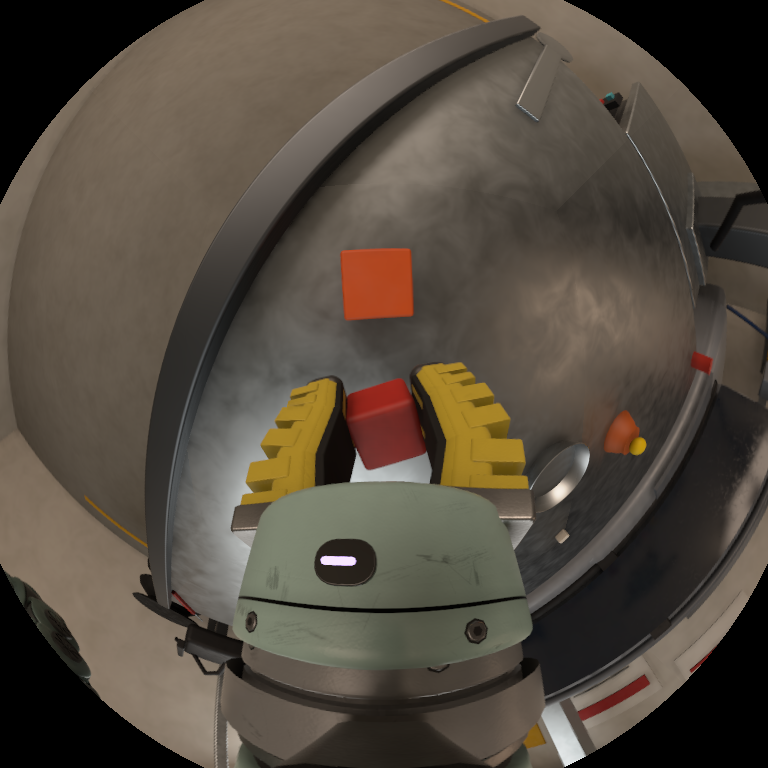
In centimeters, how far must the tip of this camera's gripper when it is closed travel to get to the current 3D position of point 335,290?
17.1

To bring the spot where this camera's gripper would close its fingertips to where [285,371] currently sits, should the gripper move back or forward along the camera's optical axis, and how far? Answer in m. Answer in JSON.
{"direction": "forward", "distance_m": 0.144}

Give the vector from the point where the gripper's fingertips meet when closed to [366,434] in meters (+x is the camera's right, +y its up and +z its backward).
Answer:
(-0.007, -0.010, 0.007)

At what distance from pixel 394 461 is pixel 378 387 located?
0.123 ft

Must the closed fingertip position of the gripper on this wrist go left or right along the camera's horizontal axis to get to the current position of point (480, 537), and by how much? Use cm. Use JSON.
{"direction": "right", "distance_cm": 1.8}

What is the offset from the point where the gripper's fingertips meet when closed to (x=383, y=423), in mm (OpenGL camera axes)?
(1, -5, 8)

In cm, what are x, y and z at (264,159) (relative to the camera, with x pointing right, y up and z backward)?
(-54.3, 101.9, -74.9)

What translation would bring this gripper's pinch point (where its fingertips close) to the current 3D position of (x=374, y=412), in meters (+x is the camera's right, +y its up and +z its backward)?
(-0.003, 0.000, 0.010)

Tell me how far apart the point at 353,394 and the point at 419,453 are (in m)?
0.044

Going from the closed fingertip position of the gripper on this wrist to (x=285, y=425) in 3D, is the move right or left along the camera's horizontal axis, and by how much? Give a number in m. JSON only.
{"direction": "left", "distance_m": 0.038}

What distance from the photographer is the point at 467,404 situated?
0.085 metres

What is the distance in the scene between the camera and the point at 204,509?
0.310m

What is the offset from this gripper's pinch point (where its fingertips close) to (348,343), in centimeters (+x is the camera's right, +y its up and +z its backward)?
(-3.6, 5.5, -14.5)

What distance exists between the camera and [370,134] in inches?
7.21

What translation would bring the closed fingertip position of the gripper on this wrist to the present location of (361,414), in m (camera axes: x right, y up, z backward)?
(-0.009, -0.001, 0.009)

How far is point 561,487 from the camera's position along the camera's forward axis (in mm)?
408

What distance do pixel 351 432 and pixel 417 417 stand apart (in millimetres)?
30

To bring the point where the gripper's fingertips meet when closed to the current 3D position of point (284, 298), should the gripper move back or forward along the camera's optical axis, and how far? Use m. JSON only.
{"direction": "forward", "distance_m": 0.118}

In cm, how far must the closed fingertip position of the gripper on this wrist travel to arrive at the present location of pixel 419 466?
24.3

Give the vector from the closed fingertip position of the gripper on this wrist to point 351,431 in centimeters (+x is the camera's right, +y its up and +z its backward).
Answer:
(-1.3, -0.8, 0.8)
